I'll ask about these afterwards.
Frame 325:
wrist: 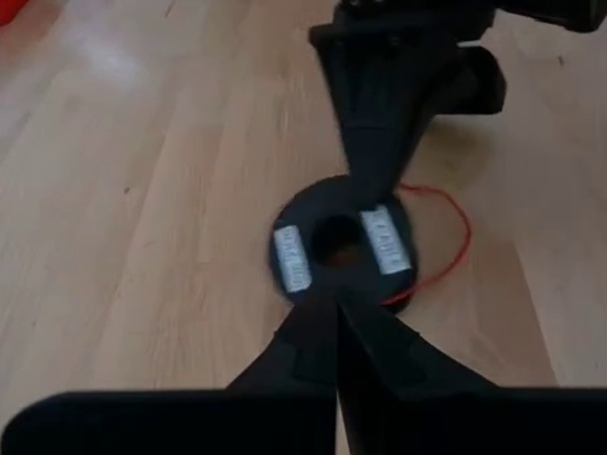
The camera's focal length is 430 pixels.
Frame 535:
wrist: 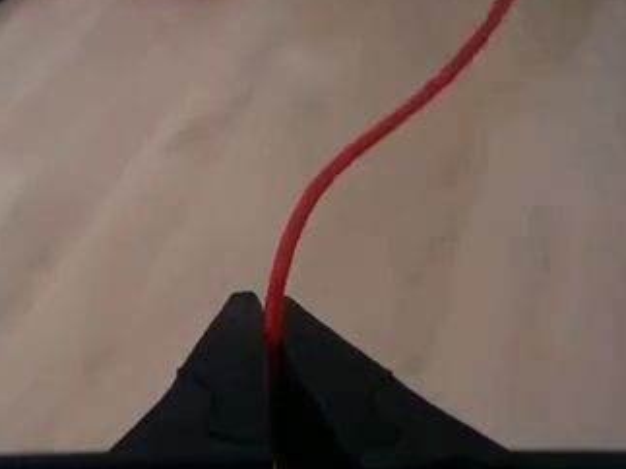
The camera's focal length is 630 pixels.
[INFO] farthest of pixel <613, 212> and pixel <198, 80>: Pixel <198, 80>.
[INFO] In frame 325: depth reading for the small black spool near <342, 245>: 208 millimetres.
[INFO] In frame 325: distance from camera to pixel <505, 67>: 316 millimetres.
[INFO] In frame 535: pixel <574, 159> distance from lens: 346 millimetres.
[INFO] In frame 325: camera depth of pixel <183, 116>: 328 millimetres.
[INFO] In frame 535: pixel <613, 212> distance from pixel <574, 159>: 36 millimetres.
